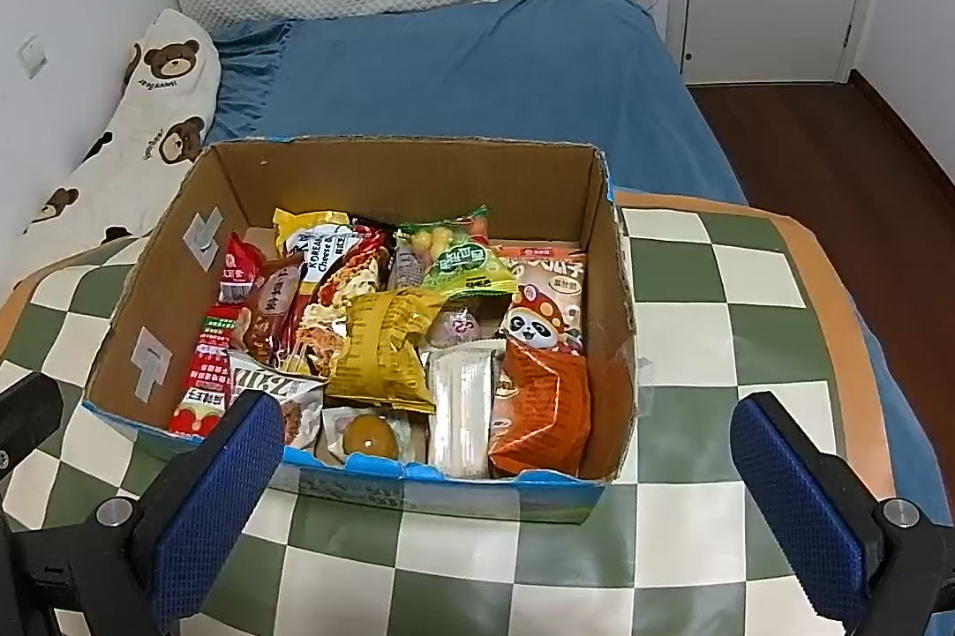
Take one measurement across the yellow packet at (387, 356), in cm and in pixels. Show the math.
Real size ≈ 7.9 cm
Edges: (380, 402), (400, 289)
Size in the image = √((400 - 380)² + (402 - 289)²) = 115 px
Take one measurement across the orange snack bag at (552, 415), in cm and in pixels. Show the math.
Real size ≈ 6.3 cm
Edges: (494, 403), (589, 424)
Size in the image = √((589 - 494)² + (424 - 403)²) = 97 px
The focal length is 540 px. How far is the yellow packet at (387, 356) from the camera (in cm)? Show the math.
Distance from the camera = focal length · real size / size in the image = 540 · 7.9 / 115 = 37.1 cm
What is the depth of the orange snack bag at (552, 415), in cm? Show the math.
Distance from the camera = focal length · real size / size in the image = 540 · 6.3 / 97 = 35.1 cm
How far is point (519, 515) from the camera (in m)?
0.318
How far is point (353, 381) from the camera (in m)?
0.348
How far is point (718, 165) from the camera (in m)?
1.056
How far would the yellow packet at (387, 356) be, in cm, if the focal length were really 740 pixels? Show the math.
Distance from the camera = focal length · real size / size in the image = 740 · 7.9 / 115 = 50.8 cm
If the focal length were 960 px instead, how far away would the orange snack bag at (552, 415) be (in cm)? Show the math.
Distance from the camera = focal length · real size / size in the image = 960 · 6.3 / 97 = 62.4 cm
